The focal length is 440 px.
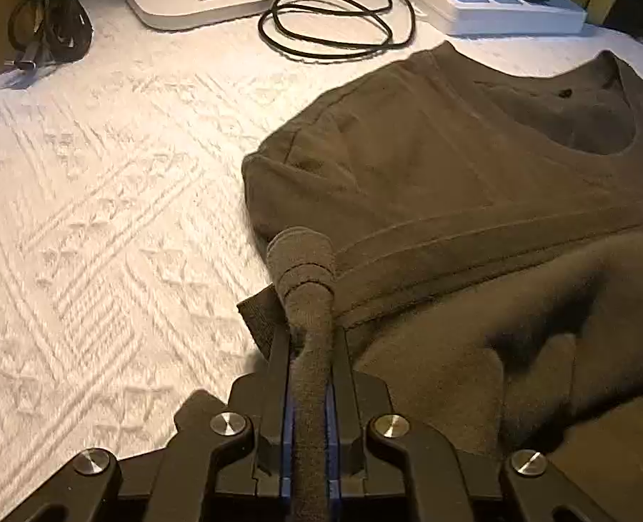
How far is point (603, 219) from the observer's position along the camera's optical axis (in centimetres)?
18.7

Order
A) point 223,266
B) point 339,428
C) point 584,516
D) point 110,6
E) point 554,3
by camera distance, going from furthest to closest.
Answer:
point 554,3 → point 110,6 → point 223,266 → point 339,428 → point 584,516

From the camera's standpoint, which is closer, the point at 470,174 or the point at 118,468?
the point at 118,468

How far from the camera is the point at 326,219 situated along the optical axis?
0.157 meters

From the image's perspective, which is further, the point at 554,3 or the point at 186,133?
the point at 554,3

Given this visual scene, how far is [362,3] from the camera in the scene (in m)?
0.290

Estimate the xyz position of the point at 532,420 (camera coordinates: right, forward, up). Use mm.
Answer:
(68, 124, -52)

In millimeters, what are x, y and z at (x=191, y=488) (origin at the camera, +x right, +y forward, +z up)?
(-21, 63, -38)

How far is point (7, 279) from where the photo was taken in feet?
0.448

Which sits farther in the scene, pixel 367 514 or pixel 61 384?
pixel 61 384

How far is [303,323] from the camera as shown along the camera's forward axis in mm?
115

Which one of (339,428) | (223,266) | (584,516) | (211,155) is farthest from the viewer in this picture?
(211,155)

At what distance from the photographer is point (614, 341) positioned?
0.451 feet

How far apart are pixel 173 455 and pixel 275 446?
19mm

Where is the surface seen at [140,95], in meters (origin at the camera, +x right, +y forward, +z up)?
(-0.094, 0.202, 0.085)

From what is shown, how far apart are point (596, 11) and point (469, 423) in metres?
0.454

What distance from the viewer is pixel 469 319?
0.133m

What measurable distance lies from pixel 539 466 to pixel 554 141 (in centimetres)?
20.8

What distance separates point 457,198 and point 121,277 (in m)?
0.139

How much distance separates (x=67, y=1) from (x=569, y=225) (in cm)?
32.2

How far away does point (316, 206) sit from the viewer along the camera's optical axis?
15.9 cm

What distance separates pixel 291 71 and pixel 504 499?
0.741 feet

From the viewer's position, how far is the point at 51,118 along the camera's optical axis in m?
0.185
